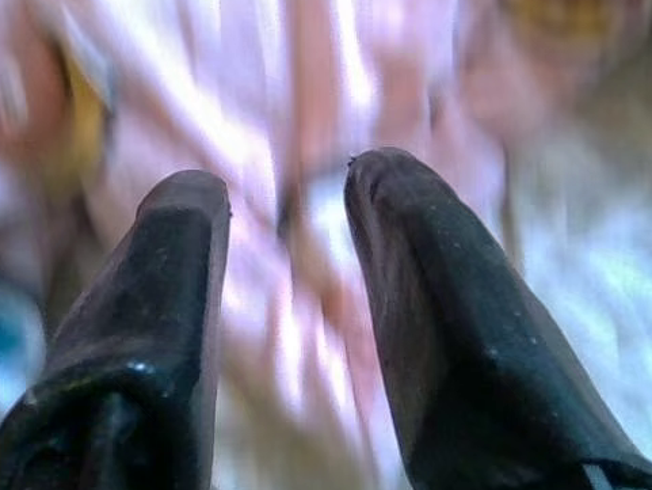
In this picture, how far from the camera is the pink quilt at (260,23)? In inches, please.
8.3 inches

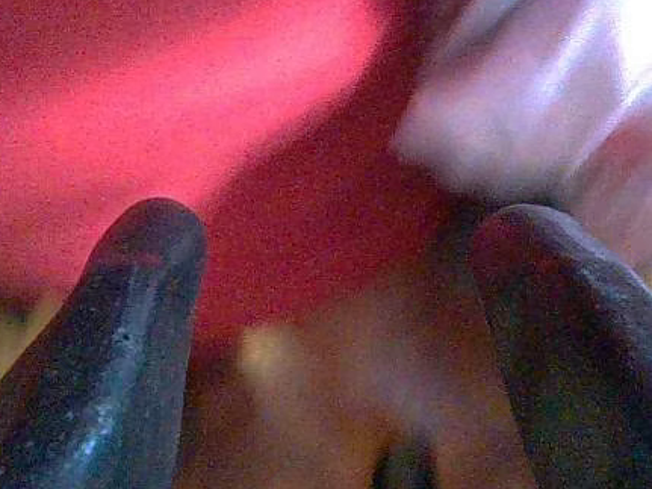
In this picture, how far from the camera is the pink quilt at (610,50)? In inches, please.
11.1 inches

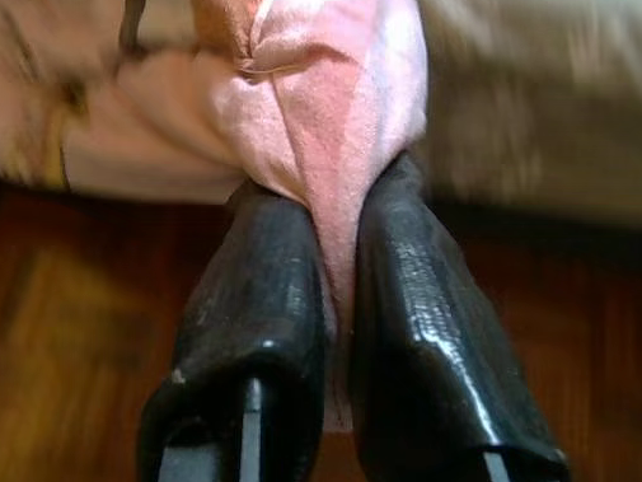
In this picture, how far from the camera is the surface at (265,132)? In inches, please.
2.9 inches

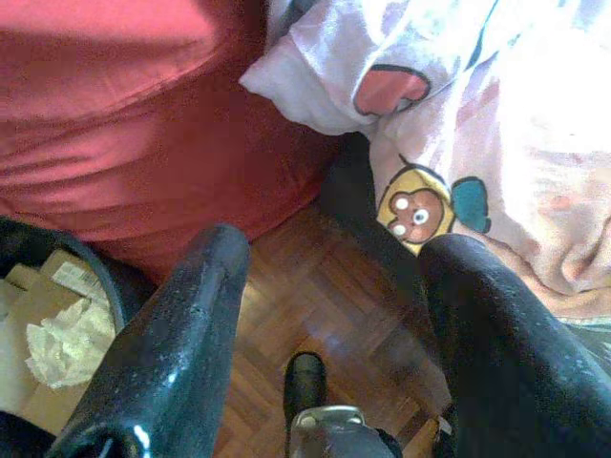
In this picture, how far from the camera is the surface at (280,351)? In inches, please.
26.5 inches

